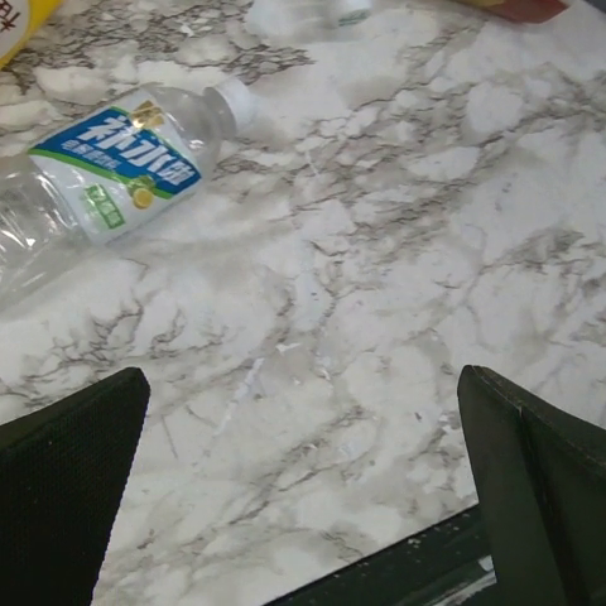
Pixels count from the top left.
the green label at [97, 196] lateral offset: left: 108 millimeters
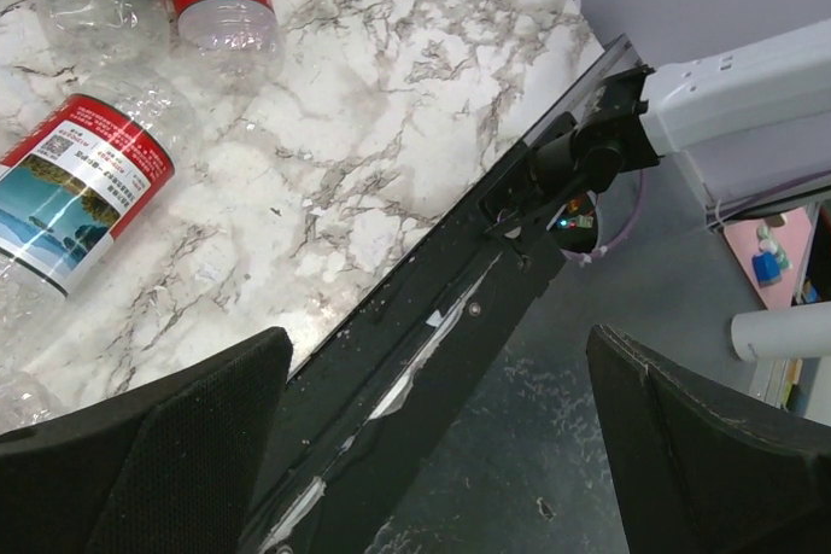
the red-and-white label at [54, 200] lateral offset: left: 190 millimeters
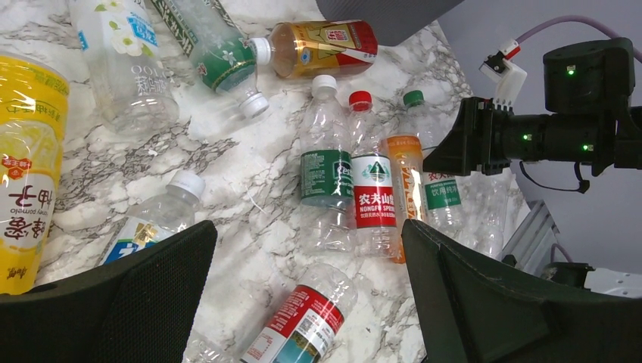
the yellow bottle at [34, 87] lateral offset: left: 199 millimeters
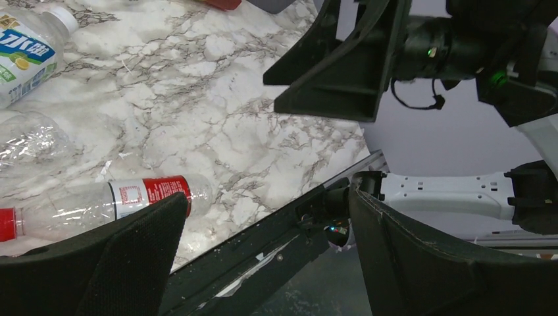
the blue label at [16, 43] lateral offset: left: 259 millimeters
